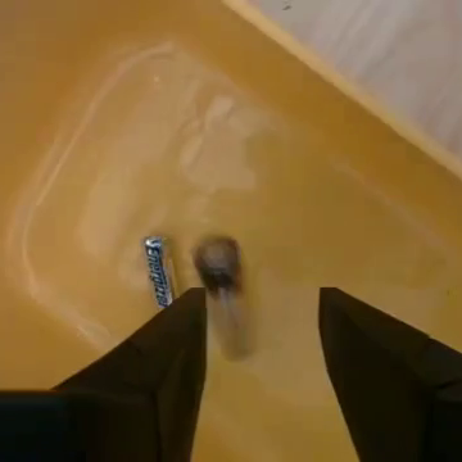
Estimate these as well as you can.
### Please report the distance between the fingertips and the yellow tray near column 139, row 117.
The yellow tray near column 139, row 117 is 8.5 cm away.

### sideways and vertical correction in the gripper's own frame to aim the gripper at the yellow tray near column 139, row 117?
Move the gripper 4.1 cm to the left and 4.4 cm up.

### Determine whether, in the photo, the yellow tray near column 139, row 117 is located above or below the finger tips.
The yellow tray near column 139, row 117 appears above the finger tips in the photo.

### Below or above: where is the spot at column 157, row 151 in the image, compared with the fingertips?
The spot at column 157, row 151 appears above the fingertips in the image.

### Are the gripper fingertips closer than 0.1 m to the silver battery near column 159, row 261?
Yes

